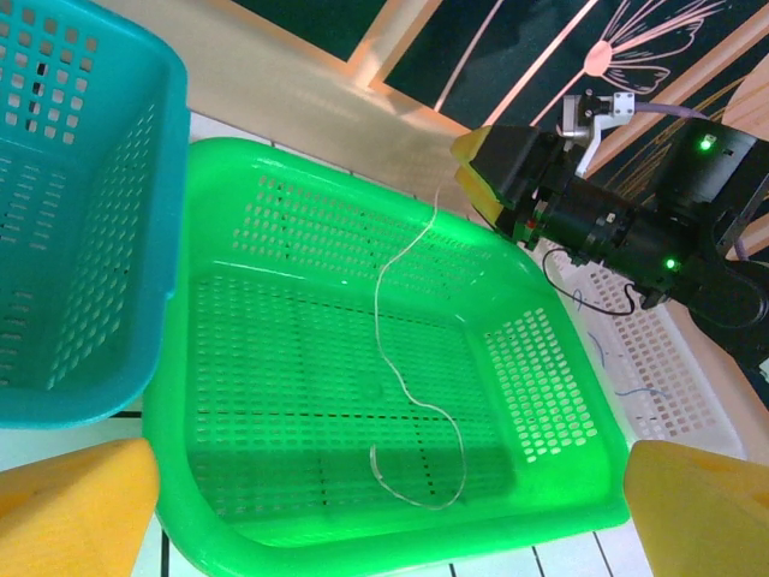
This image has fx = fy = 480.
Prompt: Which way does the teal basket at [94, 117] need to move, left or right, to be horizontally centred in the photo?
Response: right

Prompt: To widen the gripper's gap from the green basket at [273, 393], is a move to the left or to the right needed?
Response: right

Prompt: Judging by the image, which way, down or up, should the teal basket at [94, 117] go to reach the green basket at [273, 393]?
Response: down

